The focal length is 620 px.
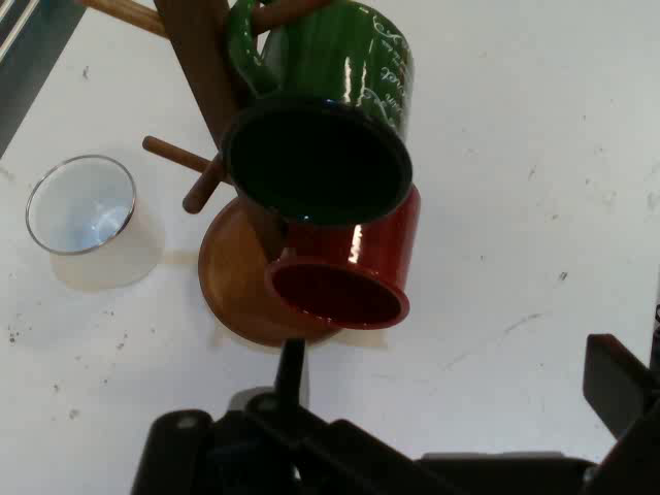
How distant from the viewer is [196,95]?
0.988ft

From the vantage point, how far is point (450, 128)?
56.7 centimetres

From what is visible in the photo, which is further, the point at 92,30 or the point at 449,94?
the point at 92,30

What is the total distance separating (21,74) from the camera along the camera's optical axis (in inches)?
26.29

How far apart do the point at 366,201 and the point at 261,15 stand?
10.4cm

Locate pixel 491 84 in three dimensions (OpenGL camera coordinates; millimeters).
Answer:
(149, 151, -582)

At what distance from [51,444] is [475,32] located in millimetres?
523

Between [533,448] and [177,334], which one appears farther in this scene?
[177,334]

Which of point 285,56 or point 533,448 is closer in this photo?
point 285,56

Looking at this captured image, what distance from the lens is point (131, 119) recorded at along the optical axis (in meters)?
0.62

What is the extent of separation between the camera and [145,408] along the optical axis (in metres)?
0.48

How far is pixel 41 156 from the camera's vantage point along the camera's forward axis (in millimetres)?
608

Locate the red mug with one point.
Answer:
[347, 279]

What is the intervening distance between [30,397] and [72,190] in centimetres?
17.1

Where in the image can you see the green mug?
[319, 155]

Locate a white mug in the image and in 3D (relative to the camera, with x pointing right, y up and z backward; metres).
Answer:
(83, 219), at (-0.214, 0.024, -0.544)

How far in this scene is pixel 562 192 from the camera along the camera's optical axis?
0.53 metres

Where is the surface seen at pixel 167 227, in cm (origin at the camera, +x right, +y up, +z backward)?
(-14.5, 1.7, -55.7)

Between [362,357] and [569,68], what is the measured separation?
332mm

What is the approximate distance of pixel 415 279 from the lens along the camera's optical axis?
0.51 m
